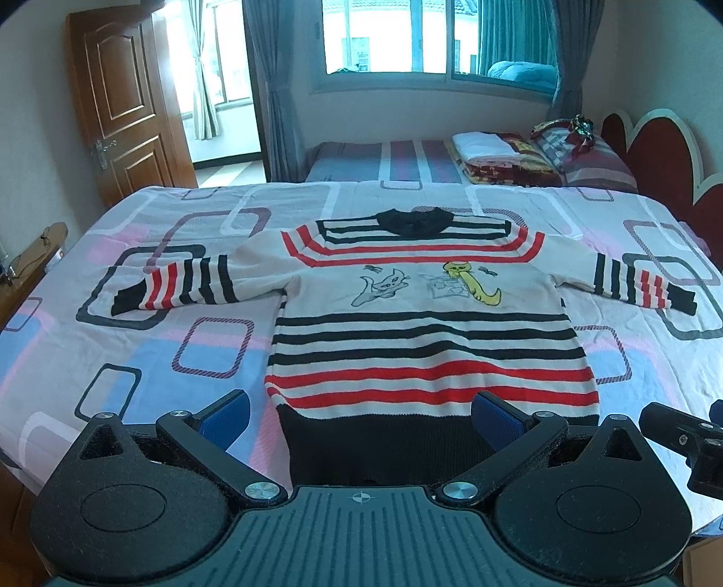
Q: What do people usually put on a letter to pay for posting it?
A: A postage stamp
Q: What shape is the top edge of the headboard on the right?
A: It has a row of rounded, scalloped curves.
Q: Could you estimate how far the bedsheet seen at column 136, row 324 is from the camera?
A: ~0.491m
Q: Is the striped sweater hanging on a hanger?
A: No, it is laid out flat on the bed.
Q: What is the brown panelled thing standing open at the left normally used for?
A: It is a door, used to close off or open the way into a room.
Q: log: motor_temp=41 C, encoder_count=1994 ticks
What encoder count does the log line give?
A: The log line gives an encoder count of 1994 ticks.
